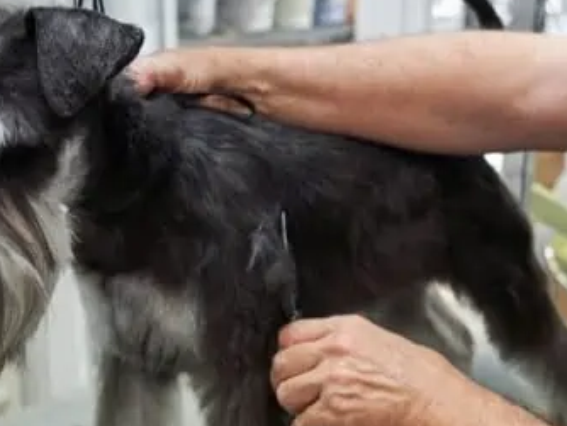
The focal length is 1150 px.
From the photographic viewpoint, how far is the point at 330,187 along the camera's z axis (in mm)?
1283

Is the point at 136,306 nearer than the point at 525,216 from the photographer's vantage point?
Yes

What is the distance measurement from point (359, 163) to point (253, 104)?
0.45 feet

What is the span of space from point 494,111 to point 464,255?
23cm

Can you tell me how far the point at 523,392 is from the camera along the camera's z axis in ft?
5.50

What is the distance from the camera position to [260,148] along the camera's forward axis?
1.24 metres

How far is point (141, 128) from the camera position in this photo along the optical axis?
3.79 feet

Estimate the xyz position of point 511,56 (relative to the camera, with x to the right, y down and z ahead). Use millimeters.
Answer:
(256, -175, 1291)

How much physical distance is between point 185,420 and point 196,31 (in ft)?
6.41

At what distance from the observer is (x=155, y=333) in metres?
1.19

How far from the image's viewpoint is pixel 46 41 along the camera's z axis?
103 centimetres

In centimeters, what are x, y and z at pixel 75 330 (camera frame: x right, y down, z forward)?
(-48, 27, 266)

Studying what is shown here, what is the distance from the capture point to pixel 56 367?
266 centimetres

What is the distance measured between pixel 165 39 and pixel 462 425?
7.45 ft

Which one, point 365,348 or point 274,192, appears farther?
point 274,192

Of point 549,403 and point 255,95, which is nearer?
point 255,95

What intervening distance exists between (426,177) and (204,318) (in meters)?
0.37

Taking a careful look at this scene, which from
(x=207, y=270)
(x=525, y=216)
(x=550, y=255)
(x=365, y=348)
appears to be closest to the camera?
(x=365, y=348)

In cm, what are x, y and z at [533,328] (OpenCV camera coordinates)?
(34, 16, 155)

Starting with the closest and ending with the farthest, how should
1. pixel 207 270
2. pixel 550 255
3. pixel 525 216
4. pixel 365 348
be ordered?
pixel 365 348 → pixel 207 270 → pixel 525 216 → pixel 550 255

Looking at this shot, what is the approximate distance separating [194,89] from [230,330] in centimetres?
30

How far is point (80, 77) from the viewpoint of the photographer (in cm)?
103

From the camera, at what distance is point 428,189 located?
1.37 metres
